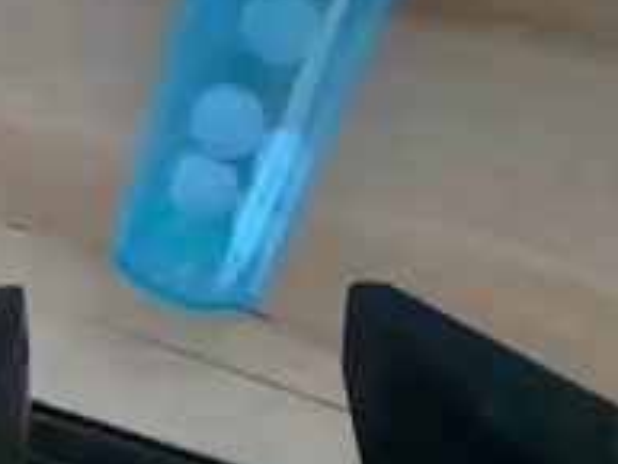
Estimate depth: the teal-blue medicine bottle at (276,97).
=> Somewhere near 12.9 centimetres.
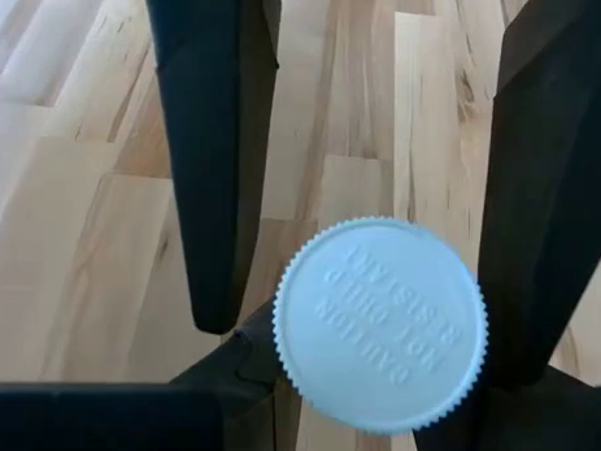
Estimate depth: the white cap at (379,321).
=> Somewhere near 5.9 centimetres.
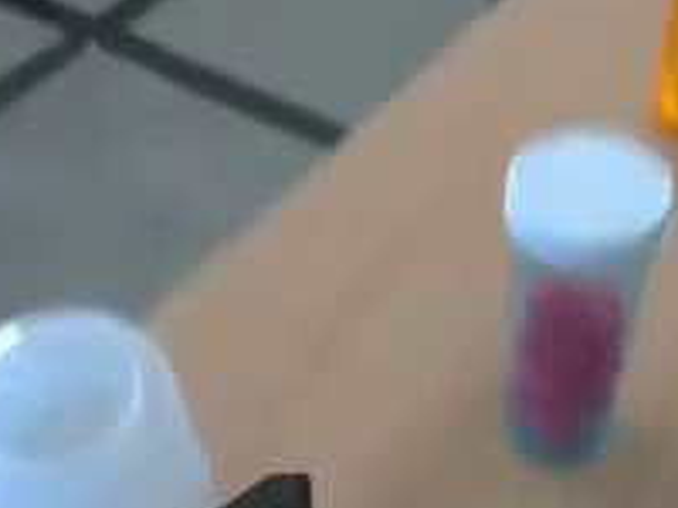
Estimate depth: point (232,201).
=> Somewhere near 168.0 centimetres.
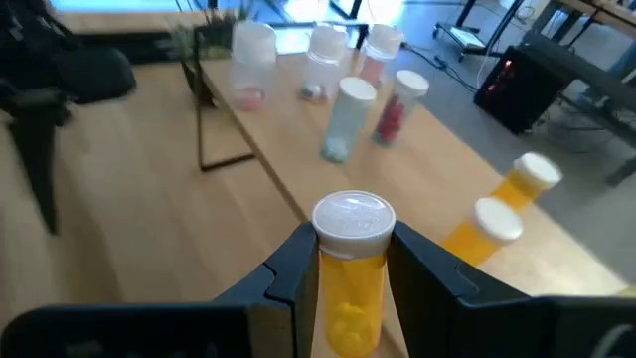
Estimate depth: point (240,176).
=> Somewhere near 40.5 centimetres.
